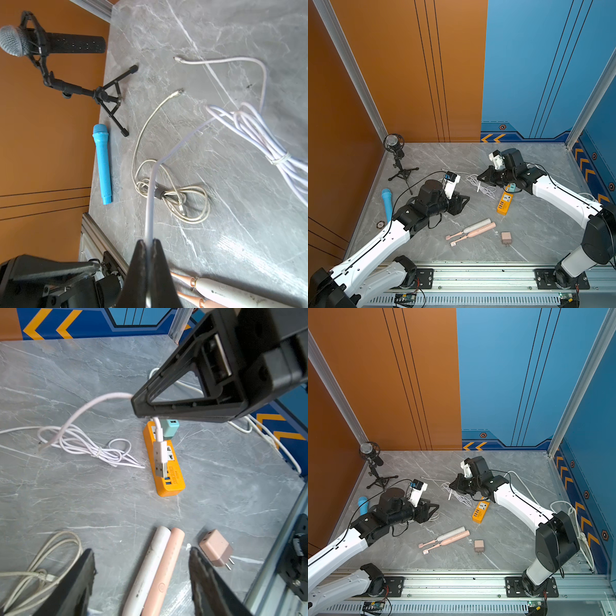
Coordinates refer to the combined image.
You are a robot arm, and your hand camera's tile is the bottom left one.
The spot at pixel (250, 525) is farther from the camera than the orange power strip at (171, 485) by 70 mm.
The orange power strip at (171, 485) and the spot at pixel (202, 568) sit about 252 mm from each other.
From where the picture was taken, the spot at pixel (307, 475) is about 619 mm away.
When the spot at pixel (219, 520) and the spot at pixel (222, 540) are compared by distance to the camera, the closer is the spot at pixel (222, 540).
